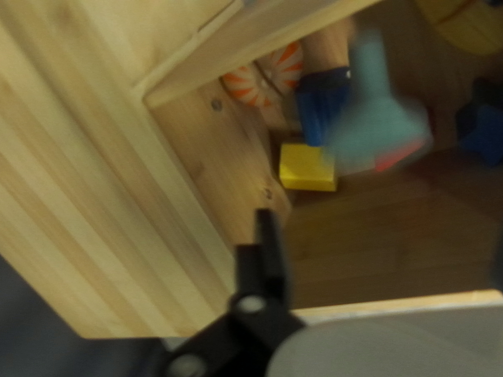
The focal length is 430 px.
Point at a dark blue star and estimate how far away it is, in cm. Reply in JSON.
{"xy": [496, 127], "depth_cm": 25.3}
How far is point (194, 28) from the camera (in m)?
0.237
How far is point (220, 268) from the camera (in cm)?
24.3
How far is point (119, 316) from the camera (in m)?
0.315
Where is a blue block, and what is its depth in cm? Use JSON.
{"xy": [319, 104], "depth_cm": 28.0}
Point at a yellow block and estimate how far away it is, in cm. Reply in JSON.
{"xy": [307, 168], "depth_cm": 31.5}
